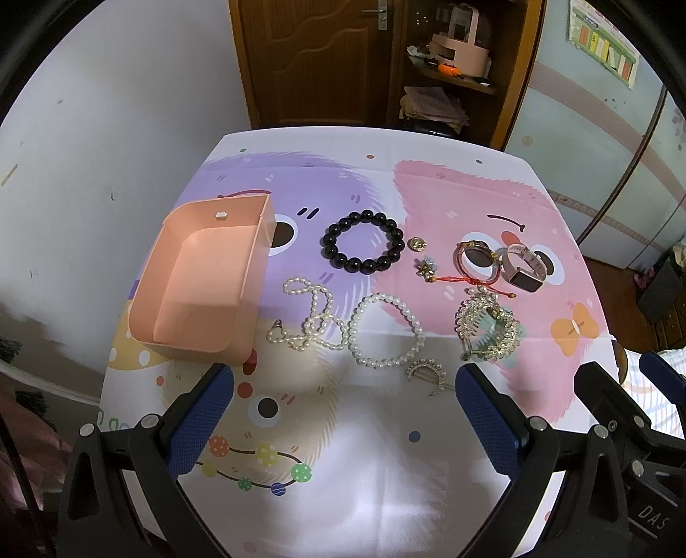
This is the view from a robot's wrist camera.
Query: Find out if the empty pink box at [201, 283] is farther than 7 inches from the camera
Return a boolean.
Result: true
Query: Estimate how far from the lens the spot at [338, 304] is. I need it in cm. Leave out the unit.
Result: 25.6
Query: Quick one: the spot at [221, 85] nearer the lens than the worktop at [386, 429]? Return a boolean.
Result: false
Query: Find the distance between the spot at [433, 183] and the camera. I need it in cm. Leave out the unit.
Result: 35.5
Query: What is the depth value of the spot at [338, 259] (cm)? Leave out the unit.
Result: 26.8
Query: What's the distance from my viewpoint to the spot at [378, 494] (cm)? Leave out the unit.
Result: 16.8
